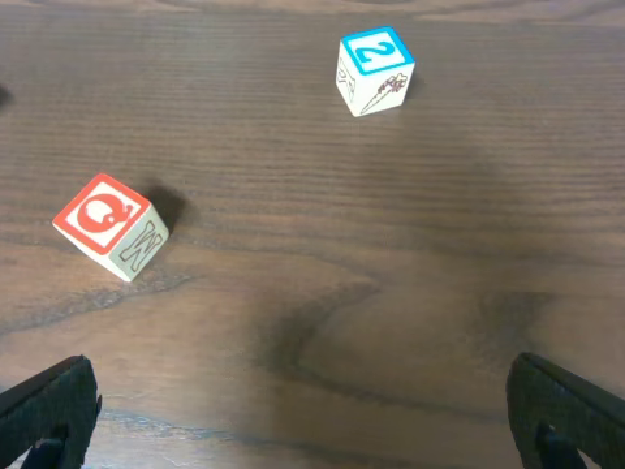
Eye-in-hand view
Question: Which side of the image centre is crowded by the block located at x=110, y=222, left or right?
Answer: Left.

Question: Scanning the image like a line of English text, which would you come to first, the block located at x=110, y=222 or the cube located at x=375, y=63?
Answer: The block.

